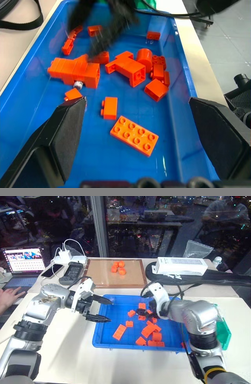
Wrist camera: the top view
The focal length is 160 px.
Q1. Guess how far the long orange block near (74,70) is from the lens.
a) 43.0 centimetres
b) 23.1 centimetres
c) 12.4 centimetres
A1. b

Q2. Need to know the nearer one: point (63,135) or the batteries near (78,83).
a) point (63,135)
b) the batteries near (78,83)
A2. a

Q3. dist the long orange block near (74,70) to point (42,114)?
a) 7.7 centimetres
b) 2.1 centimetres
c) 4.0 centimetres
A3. a

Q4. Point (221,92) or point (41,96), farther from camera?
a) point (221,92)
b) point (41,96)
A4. a

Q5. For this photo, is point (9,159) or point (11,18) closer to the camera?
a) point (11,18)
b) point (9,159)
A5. b

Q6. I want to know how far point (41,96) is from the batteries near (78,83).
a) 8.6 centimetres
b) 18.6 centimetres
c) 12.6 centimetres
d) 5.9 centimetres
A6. d

